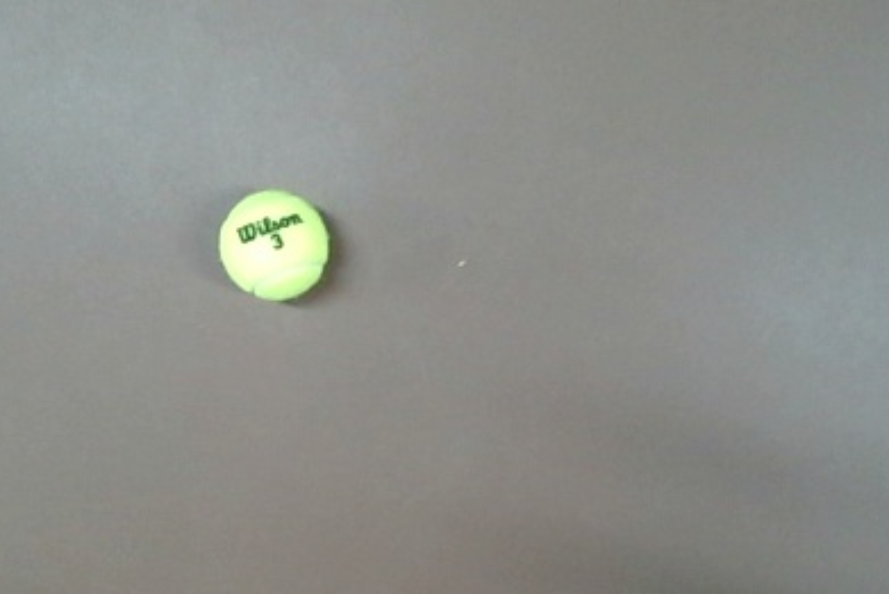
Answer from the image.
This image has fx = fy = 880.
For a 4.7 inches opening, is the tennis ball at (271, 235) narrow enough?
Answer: yes
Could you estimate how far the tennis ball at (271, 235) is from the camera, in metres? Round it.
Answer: 0.54 metres
